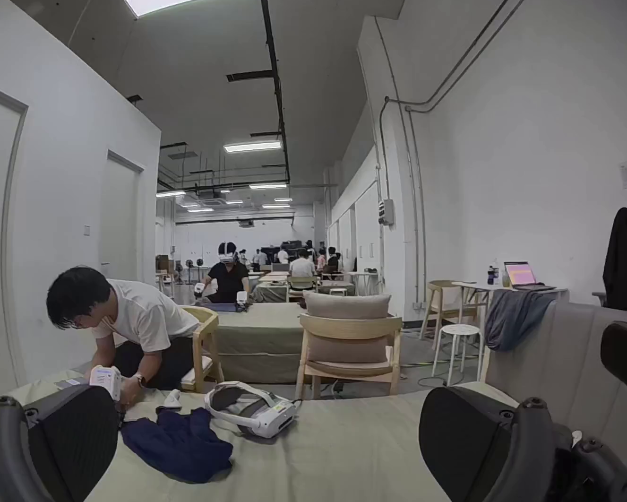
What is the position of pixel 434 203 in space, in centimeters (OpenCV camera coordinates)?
(171.4, -66.0, 355.5)

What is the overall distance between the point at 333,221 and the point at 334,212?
0.966 feet

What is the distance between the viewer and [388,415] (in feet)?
2.54

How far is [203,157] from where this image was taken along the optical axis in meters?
8.71

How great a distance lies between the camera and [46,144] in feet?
4.31

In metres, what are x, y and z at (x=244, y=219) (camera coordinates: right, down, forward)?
(-2.039, -0.952, 7.798)

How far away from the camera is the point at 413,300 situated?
354.8 centimetres

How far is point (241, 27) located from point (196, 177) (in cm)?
618.8

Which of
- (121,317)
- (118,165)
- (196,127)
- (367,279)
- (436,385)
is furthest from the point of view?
(196,127)

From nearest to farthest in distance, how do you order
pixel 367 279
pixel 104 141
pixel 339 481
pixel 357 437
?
pixel 339 481, pixel 357 437, pixel 104 141, pixel 367 279

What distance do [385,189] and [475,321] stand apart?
7.946 ft

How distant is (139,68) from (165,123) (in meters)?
2.60

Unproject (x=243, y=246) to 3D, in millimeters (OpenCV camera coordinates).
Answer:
(-2081, -156, 7838)

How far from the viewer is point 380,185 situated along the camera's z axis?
441.7 cm

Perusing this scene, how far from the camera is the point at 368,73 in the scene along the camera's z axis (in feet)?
13.99

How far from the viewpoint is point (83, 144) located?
1789 mm

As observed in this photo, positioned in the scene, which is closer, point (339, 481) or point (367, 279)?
point (339, 481)

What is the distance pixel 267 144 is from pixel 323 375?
504.3 cm

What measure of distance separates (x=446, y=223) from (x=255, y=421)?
361.1 cm

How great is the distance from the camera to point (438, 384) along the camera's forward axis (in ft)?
5.95

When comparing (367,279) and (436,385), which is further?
(367,279)

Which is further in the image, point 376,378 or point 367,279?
point 367,279

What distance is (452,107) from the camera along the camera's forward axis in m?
2.99
